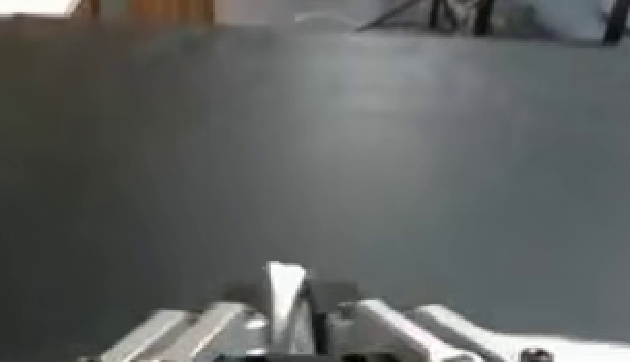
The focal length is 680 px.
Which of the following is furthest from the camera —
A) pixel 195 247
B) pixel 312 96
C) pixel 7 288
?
pixel 312 96

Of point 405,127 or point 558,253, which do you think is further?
point 405,127

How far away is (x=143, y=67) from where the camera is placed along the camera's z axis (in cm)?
43.2

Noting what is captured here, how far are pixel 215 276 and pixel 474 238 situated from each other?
0.12 metres

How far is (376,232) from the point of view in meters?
0.32

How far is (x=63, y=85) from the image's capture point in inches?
15.79

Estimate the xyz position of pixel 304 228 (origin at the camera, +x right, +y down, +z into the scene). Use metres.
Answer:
(-0.005, 0.022, 0.318)

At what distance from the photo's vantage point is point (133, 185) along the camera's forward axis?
13.02 inches

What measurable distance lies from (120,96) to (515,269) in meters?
0.24

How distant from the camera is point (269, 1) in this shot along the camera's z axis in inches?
110.95

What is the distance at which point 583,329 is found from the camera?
28.6cm

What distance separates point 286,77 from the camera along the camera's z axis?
0.44m

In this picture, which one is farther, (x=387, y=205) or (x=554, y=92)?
(x=554, y=92)

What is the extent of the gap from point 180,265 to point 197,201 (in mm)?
45

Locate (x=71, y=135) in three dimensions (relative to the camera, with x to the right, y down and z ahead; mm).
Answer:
(-133, -25, 359)

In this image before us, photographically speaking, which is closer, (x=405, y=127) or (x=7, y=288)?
(x=7, y=288)

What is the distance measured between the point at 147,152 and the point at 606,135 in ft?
0.89

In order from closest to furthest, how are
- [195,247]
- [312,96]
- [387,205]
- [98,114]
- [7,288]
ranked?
1. [7,288]
2. [195,247]
3. [387,205]
4. [98,114]
5. [312,96]

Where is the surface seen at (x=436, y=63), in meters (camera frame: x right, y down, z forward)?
(0.085, -0.083, 0.480)

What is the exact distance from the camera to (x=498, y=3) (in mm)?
2981

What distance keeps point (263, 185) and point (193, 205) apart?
0.128 ft

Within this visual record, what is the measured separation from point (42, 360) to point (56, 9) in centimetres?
36.9

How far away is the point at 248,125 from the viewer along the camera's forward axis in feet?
1.27
